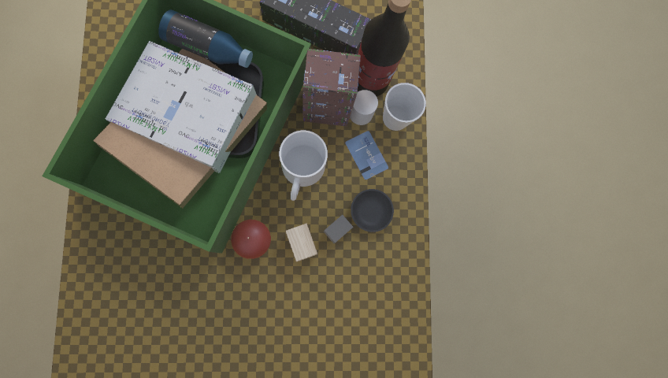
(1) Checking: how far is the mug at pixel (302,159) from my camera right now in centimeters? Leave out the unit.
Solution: 91.7
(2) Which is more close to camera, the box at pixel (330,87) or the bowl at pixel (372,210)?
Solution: box
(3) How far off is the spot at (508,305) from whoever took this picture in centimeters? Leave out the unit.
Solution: 153.2
